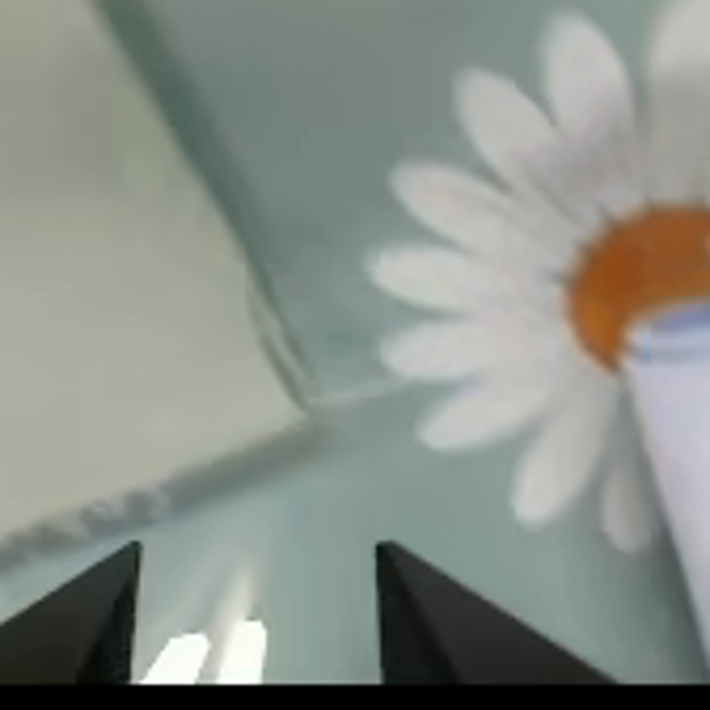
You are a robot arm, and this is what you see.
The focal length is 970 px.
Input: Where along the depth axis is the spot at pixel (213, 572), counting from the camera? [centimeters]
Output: 27.7 cm
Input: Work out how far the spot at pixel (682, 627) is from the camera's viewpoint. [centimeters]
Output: 24.9 cm
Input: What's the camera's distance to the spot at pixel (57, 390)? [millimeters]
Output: 264 mm
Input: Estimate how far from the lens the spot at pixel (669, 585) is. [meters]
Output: 0.245 m
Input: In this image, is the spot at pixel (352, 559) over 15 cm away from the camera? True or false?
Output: true
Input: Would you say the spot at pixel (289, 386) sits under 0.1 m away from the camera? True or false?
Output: false
